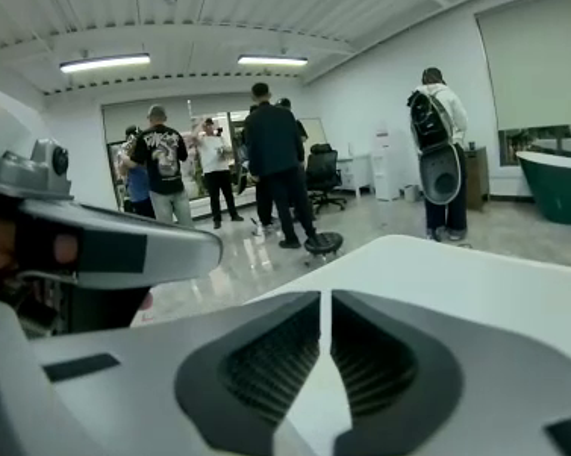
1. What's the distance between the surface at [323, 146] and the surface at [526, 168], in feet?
10
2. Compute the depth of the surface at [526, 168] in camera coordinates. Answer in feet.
5
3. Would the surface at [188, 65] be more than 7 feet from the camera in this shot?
yes
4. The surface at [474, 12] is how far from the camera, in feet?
5
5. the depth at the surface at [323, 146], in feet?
12
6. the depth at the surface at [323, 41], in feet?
9
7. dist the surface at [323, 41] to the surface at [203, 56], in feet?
7
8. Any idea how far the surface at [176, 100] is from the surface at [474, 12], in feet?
17
